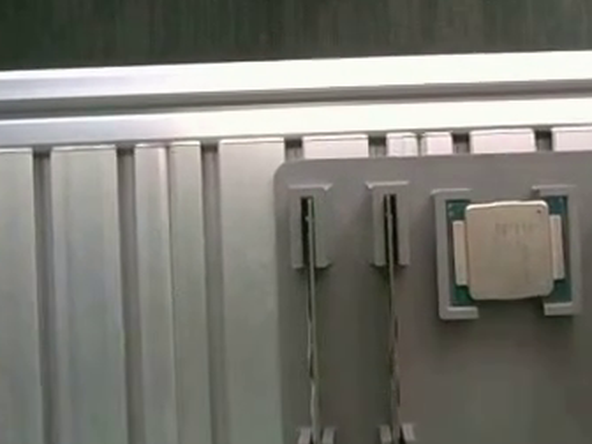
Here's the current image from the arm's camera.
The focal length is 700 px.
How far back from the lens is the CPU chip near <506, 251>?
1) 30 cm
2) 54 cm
1
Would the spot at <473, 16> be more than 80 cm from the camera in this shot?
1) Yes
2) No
1
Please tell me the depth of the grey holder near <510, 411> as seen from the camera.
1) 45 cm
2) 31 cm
2
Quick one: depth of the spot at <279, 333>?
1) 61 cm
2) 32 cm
2
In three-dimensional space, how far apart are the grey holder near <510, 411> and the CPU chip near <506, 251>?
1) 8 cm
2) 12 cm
1
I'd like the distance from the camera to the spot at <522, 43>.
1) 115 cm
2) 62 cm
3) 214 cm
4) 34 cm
1
